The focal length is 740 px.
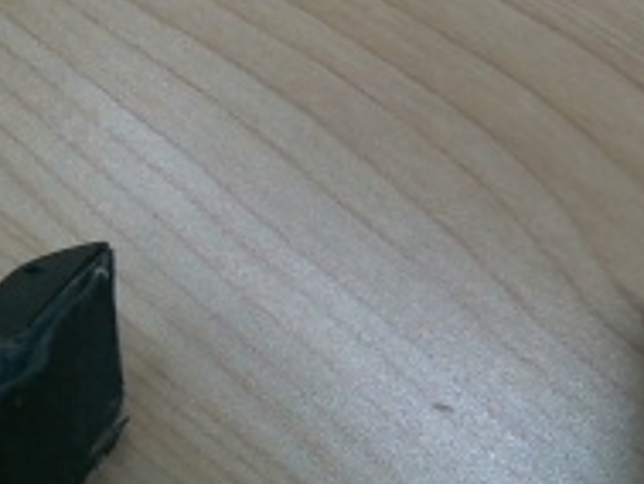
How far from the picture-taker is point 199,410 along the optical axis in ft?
0.336

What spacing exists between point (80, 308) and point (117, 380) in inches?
0.82

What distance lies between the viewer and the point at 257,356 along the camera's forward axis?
106 mm

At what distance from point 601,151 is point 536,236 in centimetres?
2.0

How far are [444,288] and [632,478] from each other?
1.41 inches

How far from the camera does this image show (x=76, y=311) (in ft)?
0.252

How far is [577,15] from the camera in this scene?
5.15 inches

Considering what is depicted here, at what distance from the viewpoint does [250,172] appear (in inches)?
4.67

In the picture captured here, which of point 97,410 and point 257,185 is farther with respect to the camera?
point 257,185

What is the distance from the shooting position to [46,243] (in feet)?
0.377

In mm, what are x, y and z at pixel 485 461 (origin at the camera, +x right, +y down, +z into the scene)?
(22, 29, 98)

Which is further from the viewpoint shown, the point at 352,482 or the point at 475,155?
the point at 475,155

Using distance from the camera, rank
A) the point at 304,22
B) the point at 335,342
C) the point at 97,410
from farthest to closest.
the point at 304,22
the point at 335,342
the point at 97,410

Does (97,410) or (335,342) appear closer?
(97,410)

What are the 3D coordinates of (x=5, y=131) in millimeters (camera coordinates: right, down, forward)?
(-52, -18, 123)

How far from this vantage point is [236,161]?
120 mm

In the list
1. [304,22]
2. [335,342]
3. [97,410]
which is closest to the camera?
[97,410]

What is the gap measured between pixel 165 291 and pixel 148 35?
4.9cm

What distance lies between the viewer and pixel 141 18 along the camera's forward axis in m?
0.133

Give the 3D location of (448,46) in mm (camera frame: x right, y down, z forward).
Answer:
(22, -34, 129)

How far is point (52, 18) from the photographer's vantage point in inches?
5.27

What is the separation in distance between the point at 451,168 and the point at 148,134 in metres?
0.050

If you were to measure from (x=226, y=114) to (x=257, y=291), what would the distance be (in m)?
0.032
